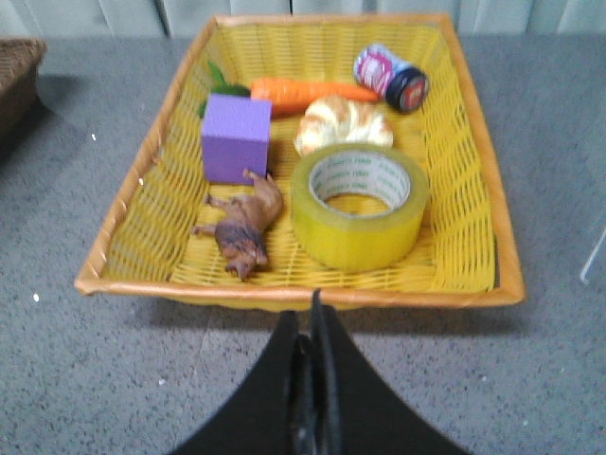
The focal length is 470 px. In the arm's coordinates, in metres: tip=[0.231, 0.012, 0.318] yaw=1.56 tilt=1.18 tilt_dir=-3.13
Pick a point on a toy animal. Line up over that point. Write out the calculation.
Toy animal: pixel (245, 228)
Going straight down, the gripper lands: below the picture
Error right in the picture ≈ -0.058 m
Error up in the picture ≈ 0.200 m
Picture right, in the arm's axes = (cos(yaw), sin(yaw)) = (cos(1.56), sin(1.56)) = (0.011, 1.000)
Picture up, in the arm's axes = (-sin(yaw), cos(yaw)) = (-1.000, 0.011)
Move = error right × picture right + error up × picture up = -0.058 × (0.011, 1.000) + 0.200 × (-1.000, 0.011) = (-0.201, -0.056) m
Goal = tip + move = (0.231, 0.012) + (-0.201, -0.056) = (0.030, -0.044) m
Length of the move = √((-0.201)² + (-0.056)²) = 0.209 m
Already lined up (within 0.02 m)? 0.209 ≥ 0.02, so no
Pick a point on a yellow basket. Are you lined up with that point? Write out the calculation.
Yellow basket: pixel (133, 232)
Going straight down, the gripper lands: below the picture
Error right in the picture ≈ -0.142 m
Error up in the picture ≈ 0.190 m
Picture right, in the arm's axes = (cos(yaw), sin(yaw)) = (cos(1.56), sin(1.56)) = (0.011, 1.000)
Picture up, in the arm's axes = (-sin(yaw), cos(yaw)) = (-1.000, 0.011)
Move = error right × picture right + error up × picture up = -0.142 × (0.011, 1.000) + 0.190 × (-1.000, 0.011) = (-0.192, -0.140) m
Goal = tip + move = (0.231, 0.012) + (-0.192, -0.140) = (0.039, -0.128) m
Length of the move = √((-0.192)² + (-0.140)²) = 0.238 m
Lined up (within 0.02 m)? 0.238 ≥ 0.02, so no
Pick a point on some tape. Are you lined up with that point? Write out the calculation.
Tape: pixel (358, 207)
Going straight down, the gripper lands: below the picture
Error right in the picture ≈ 0.037 m
Error up in the picture ≈ 0.255 m
Picture right, in the arm's axes = (cos(yaw), sin(yaw)) = (cos(1.56), sin(1.56)) = (0.011, 1.000)
Picture up, in the arm's axes = (-sin(yaw), cos(yaw)) = (-1.000, 0.011)
Move = error right × picture right + error up × picture up = 0.037 × (0.011, 1.000) + 0.255 × (-1.000, 0.011) = (-0.255, 0.040) m
Goal = tip + move = (0.231, 0.012) + (-0.255, 0.040) = (-0.024, 0.052) m
Length of the move = √((-0.255)² + 0.040²) = 0.258 m
Lined up (within 0.02 m)? 0.258 ≥ 0.02, so no
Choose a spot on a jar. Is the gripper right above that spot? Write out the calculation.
Jar: pixel (391, 79)
Going straight down, the gripper lands: below the picture
Error right in the picture ≈ 0.085 m
Error up in the picture ≈ 0.394 m
Picture right, in the arm's axes = (cos(yaw), sin(yaw)) = (cos(1.56), sin(1.56)) = (0.011, 1.000)
Picture up, in the arm's axes = (-sin(yaw), cos(yaw)) = (-1.000, 0.011)
Move = error right × picture right + error up × picture up = 0.085 × (0.011, 1.000) + 0.394 × (-1.000, 0.011) = (-0.393, 0.089) m
Goal = tip + move = (0.231, 0.012) + (-0.393, 0.089) = (-0.162, 0.101) m
Length of the move = √((-0.393)² + 0.089²) = 0.403 m
Lined up (within 0.02 m)? 0.403 ≥ 0.02, so no
